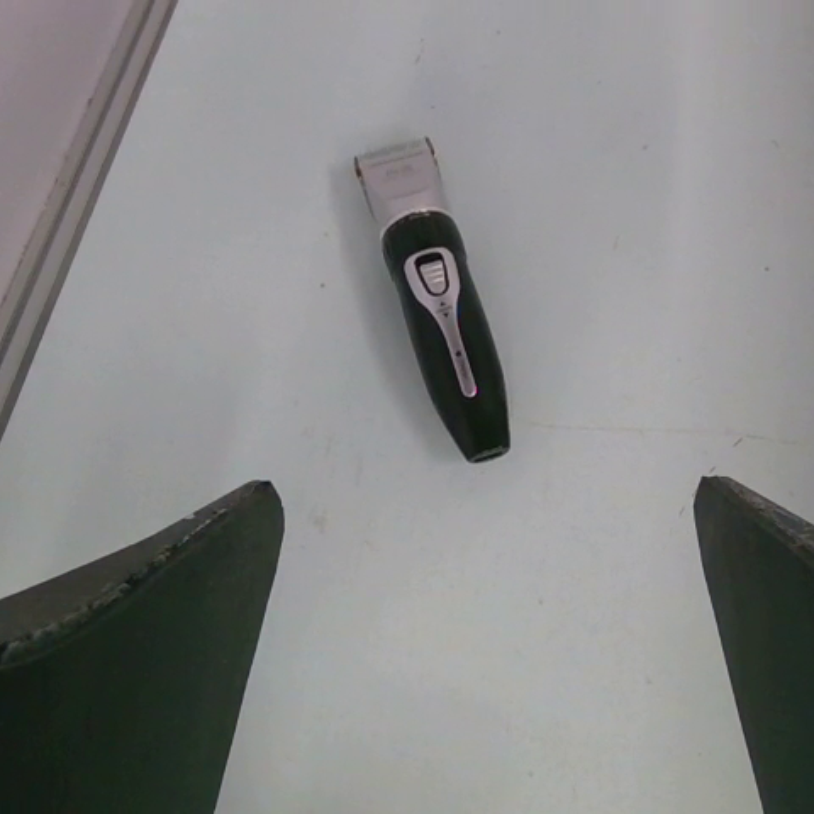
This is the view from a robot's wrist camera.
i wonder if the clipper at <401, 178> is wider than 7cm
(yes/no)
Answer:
No
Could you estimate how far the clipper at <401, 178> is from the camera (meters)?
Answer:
Approx. 0.379m
